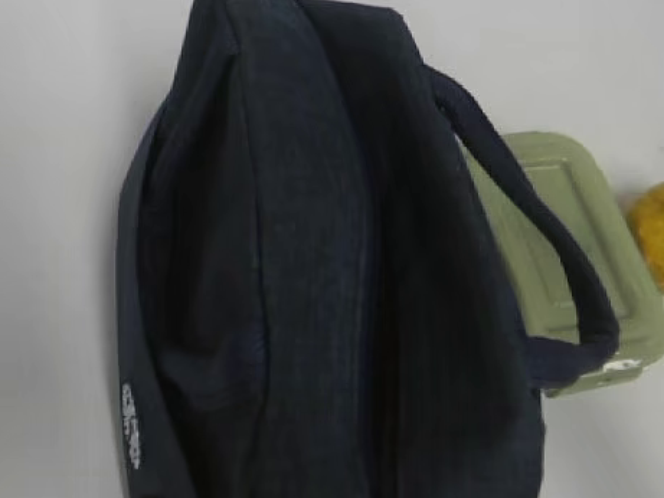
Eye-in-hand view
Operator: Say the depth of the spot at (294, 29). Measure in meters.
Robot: Approximately 0.264 m.
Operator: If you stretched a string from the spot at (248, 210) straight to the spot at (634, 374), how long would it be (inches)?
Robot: They're about 10.2 in apart.
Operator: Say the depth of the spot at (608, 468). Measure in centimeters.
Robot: 40.2 cm from the camera.
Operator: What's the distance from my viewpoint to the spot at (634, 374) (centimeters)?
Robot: Around 38.6 cm.
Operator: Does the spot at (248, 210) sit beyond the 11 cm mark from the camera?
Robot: Yes.
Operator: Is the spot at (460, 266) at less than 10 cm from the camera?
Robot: No.
